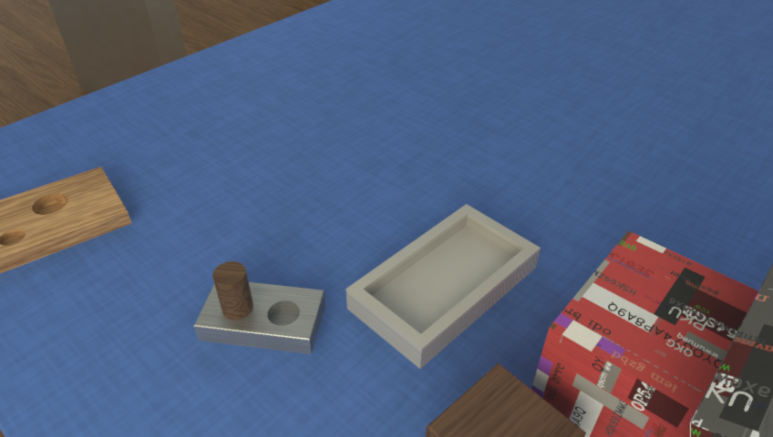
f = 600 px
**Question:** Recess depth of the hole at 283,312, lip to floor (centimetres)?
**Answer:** 1

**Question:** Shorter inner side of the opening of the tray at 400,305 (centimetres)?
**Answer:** 5

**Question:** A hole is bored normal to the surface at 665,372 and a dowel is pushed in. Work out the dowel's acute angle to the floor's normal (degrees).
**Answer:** 0

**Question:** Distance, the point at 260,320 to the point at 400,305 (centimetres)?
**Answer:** 9

